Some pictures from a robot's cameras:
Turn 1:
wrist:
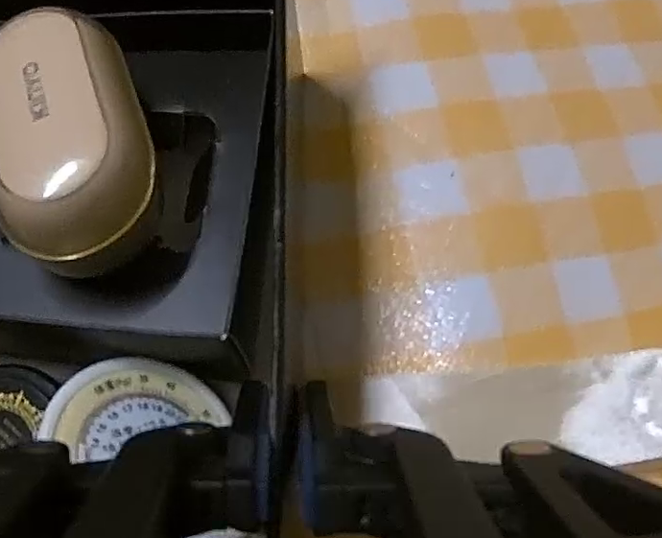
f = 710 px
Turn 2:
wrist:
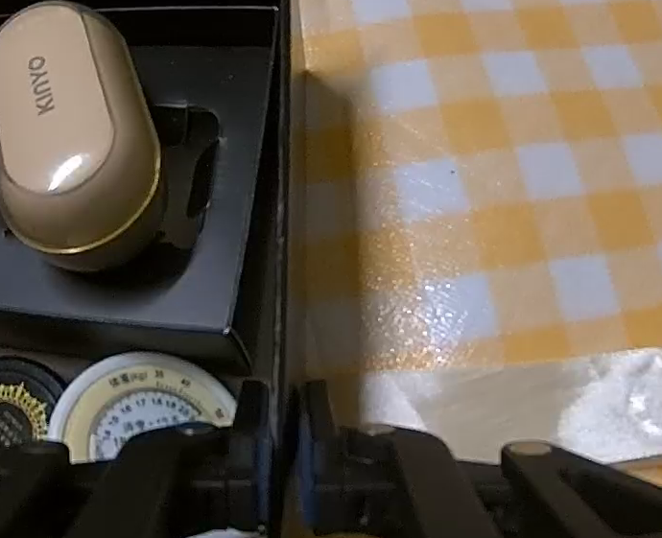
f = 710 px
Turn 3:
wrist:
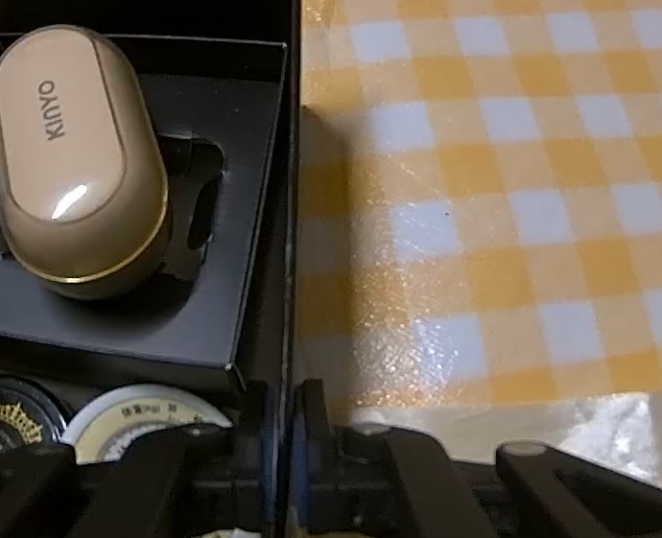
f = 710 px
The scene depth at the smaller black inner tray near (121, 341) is 17.5 centimetres.
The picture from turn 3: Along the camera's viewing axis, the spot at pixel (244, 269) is 18.2 centimetres out.
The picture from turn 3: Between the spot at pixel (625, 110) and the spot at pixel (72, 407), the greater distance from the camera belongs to the spot at pixel (625, 110).
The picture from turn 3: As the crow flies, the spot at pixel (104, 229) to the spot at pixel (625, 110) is 18.9 centimetres.
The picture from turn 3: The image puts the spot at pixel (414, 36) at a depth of 25.0 centimetres.
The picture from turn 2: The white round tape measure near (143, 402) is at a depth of 16.7 centimetres.
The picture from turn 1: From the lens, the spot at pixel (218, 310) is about 17.3 centimetres away.
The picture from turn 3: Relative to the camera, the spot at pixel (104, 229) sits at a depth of 15.2 centimetres.
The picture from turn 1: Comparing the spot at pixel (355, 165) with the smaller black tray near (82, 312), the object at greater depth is the spot at pixel (355, 165).
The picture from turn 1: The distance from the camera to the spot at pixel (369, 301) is 20.3 centimetres.
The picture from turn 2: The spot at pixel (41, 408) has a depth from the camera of 17.7 centimetres.
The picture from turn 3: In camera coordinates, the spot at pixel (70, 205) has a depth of 14.9 centimetres.
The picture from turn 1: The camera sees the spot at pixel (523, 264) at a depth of 20.5 centimetres.
